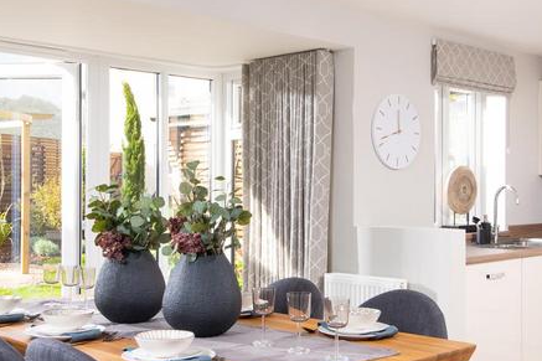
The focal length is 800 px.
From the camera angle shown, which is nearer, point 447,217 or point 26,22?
point 26,22

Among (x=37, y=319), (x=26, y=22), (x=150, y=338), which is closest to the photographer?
(x=150, y=338)

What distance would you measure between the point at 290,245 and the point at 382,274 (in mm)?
609

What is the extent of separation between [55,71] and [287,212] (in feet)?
5.12

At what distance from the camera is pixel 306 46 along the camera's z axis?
461 cm

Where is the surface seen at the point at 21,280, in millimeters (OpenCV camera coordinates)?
(-1457, 596, 4797)

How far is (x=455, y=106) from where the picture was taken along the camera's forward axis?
18.4ft

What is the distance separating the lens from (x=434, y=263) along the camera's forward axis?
4.23 metres

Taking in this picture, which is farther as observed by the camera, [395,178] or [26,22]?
[395,178]

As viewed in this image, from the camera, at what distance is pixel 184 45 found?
180 inches

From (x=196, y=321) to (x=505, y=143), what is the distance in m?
3.83

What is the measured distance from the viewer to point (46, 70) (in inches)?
187

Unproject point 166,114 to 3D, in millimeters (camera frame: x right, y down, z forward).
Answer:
(-657, -412, 5226)

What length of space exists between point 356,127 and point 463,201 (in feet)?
3.95

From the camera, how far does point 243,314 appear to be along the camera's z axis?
306cm

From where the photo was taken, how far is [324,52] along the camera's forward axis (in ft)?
15.2

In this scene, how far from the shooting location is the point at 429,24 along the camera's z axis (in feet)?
16.5

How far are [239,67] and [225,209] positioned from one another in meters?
2.73

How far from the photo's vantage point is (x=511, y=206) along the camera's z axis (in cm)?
593

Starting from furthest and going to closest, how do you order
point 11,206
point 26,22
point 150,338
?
point 11,206 > point 26,22 > point 150,338

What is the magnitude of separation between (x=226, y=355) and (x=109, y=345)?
1.37 feet

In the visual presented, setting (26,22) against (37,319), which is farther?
(26,22)

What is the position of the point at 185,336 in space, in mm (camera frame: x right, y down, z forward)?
(-247, 455, 2323)
